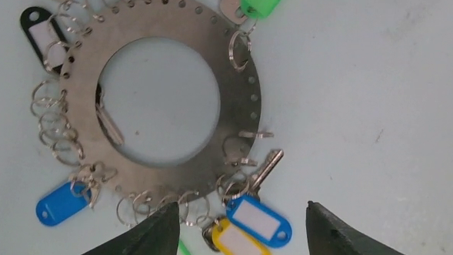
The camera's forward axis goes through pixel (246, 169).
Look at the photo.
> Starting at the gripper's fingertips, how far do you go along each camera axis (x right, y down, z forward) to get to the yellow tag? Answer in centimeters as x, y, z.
[-0.6, 3.2, 7.9]
